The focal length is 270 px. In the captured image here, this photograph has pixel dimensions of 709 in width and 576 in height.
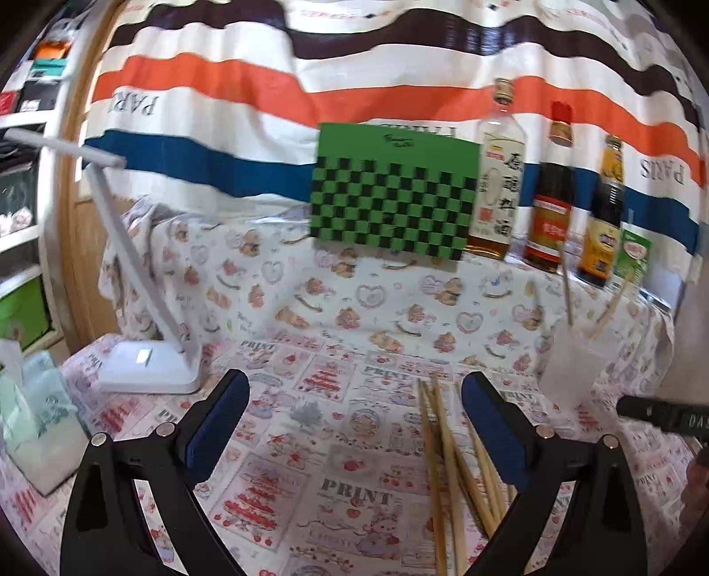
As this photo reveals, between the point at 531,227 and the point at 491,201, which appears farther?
the point at 531,227

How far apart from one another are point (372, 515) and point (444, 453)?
0.090m

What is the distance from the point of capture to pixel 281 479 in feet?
0.548

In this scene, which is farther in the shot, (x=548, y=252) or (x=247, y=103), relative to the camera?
(x=548, y=252)

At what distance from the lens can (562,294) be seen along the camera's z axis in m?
0.288

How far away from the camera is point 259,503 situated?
14.3cm

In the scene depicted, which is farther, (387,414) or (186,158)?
(186,158)

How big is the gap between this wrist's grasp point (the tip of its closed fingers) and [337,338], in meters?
0.234

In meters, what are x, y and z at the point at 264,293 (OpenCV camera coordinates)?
(-0.118, -0.003, 0.351)

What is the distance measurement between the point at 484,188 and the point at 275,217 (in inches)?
11.23

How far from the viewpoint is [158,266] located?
36.0cm

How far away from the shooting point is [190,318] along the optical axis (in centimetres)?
39.0

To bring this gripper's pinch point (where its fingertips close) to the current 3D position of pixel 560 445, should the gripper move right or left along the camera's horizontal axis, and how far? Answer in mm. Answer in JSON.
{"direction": "right", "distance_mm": 62}

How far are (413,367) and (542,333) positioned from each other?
0.195m

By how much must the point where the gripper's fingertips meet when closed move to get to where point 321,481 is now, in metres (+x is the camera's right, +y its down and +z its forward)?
(-0.024, 0.106, 0.040)

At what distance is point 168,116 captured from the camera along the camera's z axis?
0.266 m

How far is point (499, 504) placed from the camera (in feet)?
0.478

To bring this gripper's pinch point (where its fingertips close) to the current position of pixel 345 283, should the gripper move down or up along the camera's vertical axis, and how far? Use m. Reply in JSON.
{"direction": "up", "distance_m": 0.050}

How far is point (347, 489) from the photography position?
166 mm

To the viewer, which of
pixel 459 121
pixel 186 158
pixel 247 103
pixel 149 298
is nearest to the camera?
pixel 149 298

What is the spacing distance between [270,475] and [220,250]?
295mm

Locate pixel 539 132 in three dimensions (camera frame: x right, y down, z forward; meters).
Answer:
(0.261, -0.229, 0.264)

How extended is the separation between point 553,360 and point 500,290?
0.413 feet

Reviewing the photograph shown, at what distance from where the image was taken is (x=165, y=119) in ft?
0.885

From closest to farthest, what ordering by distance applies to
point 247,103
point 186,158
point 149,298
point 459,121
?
point 149,298, point 247,103, point 186,158, point 459,121

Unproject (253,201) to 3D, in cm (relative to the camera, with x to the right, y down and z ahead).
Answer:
(-14.3, -13.6, 35.8)

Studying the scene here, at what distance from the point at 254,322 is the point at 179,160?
0.859 feet
